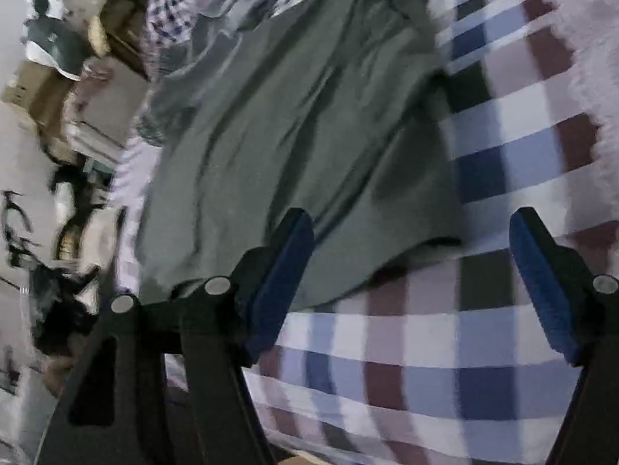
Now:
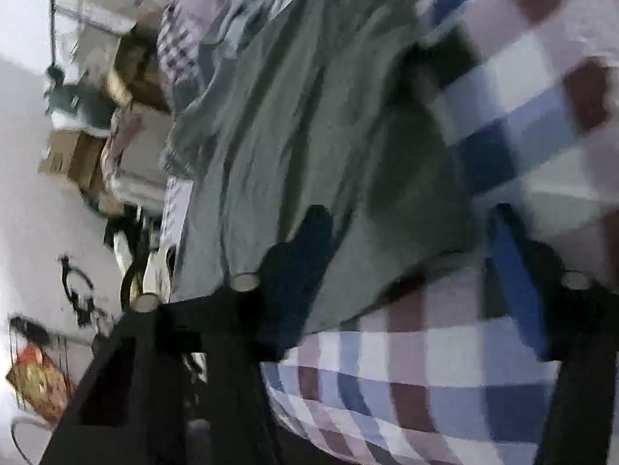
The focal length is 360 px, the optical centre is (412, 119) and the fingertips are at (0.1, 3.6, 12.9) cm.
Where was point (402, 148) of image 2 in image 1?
[413, 152]
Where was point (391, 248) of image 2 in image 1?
[392, 233]
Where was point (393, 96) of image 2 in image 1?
[412, 108]
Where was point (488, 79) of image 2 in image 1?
[498, 112]
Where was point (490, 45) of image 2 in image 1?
[505, 86]
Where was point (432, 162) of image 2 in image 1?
[436, 169]
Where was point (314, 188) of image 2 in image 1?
[315, 176]
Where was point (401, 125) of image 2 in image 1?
[414, 133]
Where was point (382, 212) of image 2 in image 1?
[387, 202]
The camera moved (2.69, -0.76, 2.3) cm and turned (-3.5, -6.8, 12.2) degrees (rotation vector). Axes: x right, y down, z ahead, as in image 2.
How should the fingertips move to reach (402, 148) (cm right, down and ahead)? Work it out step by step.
Same point in image 1: (413, 152)
Lens distortion: small
Corrected for the turn = (413, 152) rotated by (3.5, 6.8, -12.2) degrees = (460, 125)
Parallax in x = 460 − 402 = 58 px
Pixels from centre = 460 − 412 = 48 px
Depth = (focal length × move right − pixels from centre × move ahead) ÷ parallax = (360 × 2.69 − 48 × 2.3) ÷ 58 = (968.4 − 110.4) ÷ 58 = 858 ÷ 58 = 14.8 cm
Right of the camera = (x − centre x) × depth ÷ focal length = (402 − 412) × 14.8 ÷ 360 = -0.4 cm
Down from the camera = (y − centre y) × depth ÷ focal length = (148 − 119) × 14.8 ÷ 360 = 1.2 cm
From the fingertips = (right, down, depth) − fingertips = (-0.4, 1.2, 14.8) − (0.1, 3.6, 12.9) = (-0.5, -2.4, 1.9) cm
Between the fingers? no
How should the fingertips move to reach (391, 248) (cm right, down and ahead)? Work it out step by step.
Same point in image 1: (392, 233)
Lens distortion: small
Corrected for the turn = (392, 233) rotated by (3.5, 6.8, -12.2) degrees = (456, 207)
Parallax in x = 456 − 391 = 65 px
Pixels from centre = 456 − 412 = 44 px
Depth = (focal length × move right − pixels from centre × move ahead) ÷ parallax = (360 × 2.69 − 44 × 2.3) ÷ 65 = (968.4 − 101.2) ÷ 65 = 867.2 ÷ 65 = 13.3 cm
Right of the camera ≈ -0.8 cm
Down from the camera ≈ 5.0 cm
From the fingertips = (right, down, depth) − fingertips = (-0.8, 5.0, 13.3) − (0.1, 3.6, 12.9) = (-0.9, 1.4, 0.4) cm
Between the fingers? maybe
